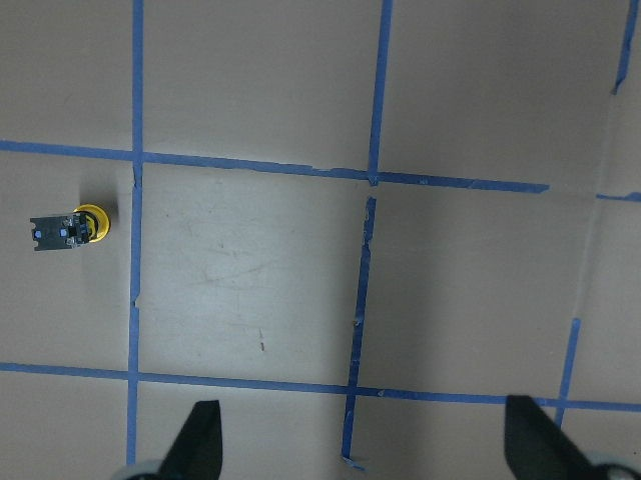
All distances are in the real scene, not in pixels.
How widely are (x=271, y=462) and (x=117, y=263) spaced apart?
0.932 ft

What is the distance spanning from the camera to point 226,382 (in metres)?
0.517

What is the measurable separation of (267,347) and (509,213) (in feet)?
0.974

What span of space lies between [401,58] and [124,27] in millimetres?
272

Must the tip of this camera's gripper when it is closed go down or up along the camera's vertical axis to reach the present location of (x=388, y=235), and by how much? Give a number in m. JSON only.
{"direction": "up", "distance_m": 0.064}

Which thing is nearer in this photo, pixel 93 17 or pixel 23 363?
pixel 93 17

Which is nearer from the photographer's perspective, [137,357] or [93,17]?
[93,17]

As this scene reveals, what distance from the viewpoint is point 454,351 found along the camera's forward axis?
51.7 cm

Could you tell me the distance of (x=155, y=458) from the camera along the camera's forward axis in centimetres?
53.1

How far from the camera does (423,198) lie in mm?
486

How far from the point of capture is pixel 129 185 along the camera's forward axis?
477mm

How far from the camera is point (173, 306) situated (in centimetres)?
50.0

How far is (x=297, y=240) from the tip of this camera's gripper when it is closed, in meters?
0.338

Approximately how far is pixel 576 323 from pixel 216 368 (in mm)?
402

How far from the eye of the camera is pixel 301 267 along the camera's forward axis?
0.496m

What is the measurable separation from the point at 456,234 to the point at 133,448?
17.07 inches

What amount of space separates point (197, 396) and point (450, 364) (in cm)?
28.4

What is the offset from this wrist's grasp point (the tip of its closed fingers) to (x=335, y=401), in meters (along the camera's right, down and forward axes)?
(0.001, 0.123, 0.364)

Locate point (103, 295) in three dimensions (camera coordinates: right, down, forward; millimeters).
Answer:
(-235, 57, 496)

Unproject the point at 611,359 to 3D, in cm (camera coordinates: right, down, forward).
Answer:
(32.6, 13.4, 52.5)

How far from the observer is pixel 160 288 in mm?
496

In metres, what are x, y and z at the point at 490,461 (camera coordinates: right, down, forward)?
(0.195, 0.258, 0.543)

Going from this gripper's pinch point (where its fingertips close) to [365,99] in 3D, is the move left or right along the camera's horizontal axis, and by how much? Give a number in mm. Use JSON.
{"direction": "right", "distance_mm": 29}

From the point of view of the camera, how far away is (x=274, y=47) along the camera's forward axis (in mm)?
457

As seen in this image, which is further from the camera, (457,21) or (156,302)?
(156,302)
